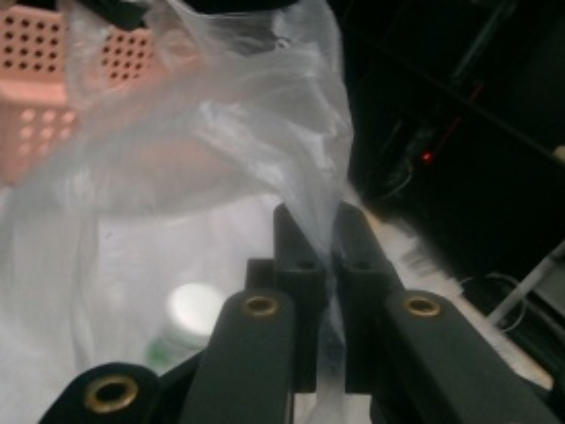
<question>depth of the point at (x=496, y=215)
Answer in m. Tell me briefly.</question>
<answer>It's about 1.74 m away.</answer>
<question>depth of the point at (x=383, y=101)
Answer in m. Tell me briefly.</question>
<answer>It's about 1.57 m away.</answer>
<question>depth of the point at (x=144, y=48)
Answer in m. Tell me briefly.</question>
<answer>It's about 0.57 m away.</answer>
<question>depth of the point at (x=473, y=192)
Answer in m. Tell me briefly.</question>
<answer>It's about 1.86 m away.</answer>
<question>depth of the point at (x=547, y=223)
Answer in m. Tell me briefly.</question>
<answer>It's about 1.55 m away.</answer>
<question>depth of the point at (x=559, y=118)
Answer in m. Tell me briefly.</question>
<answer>It's about 1.70 m away.</answer>
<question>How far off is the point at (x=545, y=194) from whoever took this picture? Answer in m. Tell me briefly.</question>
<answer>Estimated at 1.57 m.</answer>
